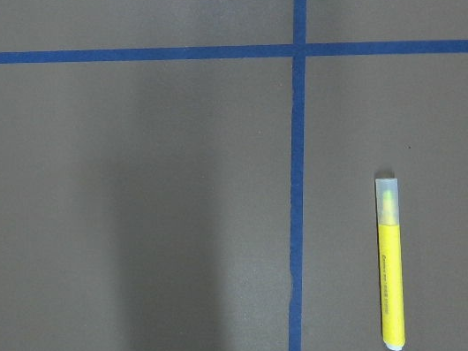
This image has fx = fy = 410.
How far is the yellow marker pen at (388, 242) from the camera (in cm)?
32.6
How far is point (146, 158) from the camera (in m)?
0.353
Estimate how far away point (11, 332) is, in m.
0.375
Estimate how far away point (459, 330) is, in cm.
32.5
